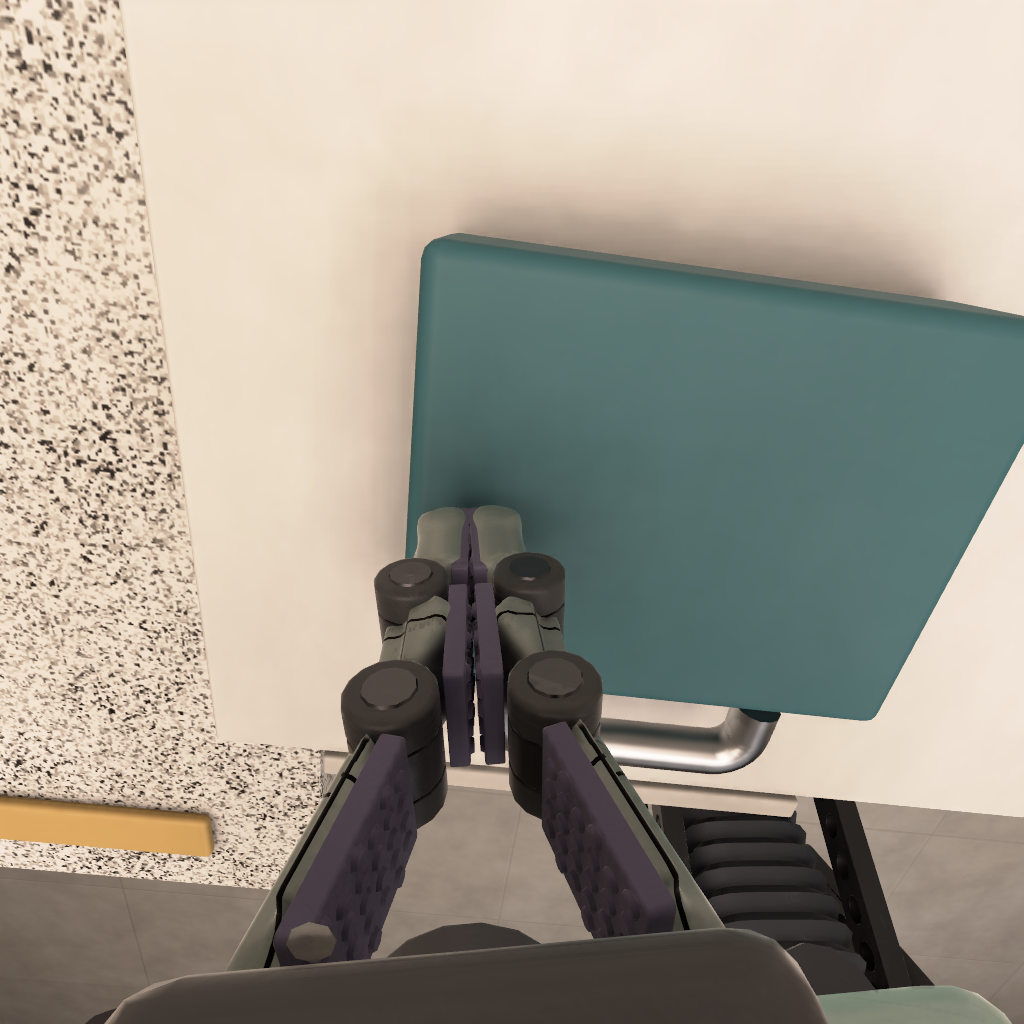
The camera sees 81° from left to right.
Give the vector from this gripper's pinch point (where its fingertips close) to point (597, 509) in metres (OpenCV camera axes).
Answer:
(0.033, -0.017, 0.024)

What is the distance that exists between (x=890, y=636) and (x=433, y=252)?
171 mm

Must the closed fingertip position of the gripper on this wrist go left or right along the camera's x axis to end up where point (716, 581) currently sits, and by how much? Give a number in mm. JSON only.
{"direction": "right", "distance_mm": 69}

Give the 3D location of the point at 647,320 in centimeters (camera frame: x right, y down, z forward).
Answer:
(3.2, -4.5, 14.0)

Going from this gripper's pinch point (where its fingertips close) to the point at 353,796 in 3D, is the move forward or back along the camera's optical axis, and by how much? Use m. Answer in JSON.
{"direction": "back", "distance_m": 0.064}

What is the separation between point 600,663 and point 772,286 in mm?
116

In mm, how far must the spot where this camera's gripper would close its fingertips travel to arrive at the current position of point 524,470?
35

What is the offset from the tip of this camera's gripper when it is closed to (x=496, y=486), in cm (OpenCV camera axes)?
(0.5, -2.3, 2.1)

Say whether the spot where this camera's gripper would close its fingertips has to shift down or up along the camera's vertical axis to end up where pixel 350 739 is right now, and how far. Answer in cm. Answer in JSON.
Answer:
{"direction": "down", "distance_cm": 1.8}

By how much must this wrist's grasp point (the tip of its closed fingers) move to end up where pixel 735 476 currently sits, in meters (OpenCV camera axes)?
(0.069, -0.025, 0.019)

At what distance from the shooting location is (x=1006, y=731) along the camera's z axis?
0.270 m

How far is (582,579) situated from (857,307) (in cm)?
9.6

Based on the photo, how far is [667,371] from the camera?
0.146 m

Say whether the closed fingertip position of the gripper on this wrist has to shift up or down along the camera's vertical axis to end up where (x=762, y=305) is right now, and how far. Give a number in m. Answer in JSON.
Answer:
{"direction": "up", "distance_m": 0.064}

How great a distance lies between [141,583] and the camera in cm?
34.7

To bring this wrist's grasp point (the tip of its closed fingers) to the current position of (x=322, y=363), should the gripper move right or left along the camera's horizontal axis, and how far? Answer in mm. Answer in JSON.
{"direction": "left", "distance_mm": 54}

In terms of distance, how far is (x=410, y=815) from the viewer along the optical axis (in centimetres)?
8.7

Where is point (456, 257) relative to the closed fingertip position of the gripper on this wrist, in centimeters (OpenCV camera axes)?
(-0.3, -7.4, -0.4)

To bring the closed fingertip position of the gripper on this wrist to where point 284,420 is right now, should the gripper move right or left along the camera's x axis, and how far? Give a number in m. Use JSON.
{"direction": "left", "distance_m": 0.070}

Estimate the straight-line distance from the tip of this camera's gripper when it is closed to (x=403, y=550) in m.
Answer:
0.097
